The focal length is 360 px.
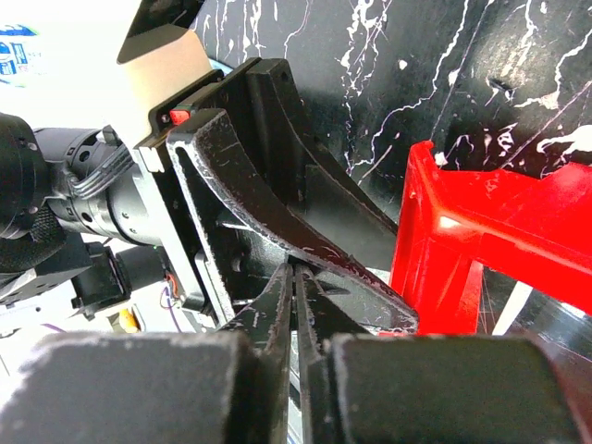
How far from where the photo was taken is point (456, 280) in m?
0.128

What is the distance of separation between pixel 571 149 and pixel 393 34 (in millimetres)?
92

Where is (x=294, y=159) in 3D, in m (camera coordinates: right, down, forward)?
(-0.002, -0.030, 0.166)

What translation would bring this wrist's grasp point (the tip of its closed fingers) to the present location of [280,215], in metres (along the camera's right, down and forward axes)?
(-0.005, -0.023, -0.015)

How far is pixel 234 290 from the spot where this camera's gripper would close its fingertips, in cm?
2.6

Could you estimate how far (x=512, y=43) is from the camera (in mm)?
135

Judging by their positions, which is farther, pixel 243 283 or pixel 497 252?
pixel 243 283

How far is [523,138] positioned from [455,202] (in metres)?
0.072

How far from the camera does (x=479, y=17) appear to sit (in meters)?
0.141

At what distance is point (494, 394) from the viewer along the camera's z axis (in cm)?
3.1

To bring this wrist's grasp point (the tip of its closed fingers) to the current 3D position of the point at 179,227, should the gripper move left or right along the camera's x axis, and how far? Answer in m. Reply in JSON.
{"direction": "left", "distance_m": 0.044}

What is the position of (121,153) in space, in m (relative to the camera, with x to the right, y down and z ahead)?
(-0.072, -0.030, 0.147)

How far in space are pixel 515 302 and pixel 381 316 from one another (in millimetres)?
64

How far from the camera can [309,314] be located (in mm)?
92

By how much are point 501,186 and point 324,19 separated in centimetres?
14.0

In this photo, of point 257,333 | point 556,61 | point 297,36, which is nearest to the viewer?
point 257,333

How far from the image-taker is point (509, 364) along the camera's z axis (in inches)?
1.29

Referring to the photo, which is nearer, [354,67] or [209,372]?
[209,372]

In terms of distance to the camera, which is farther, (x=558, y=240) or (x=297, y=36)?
(x=297, y=36)

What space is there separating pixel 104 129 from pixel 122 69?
6.2cm

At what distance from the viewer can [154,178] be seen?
4.85 inches

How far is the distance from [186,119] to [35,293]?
0.184m

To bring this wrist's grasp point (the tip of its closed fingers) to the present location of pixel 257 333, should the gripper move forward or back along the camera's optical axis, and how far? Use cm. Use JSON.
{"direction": "back", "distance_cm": 6.7}

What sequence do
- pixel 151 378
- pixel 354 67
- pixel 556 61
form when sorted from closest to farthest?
pixel 151 378 < pixel 556 61 < pixel 354 67

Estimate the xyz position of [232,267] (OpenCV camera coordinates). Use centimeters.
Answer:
(-2.7, 1.7, 14.7)

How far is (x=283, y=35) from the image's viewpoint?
0.228 m

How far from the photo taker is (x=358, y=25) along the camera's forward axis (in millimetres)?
184
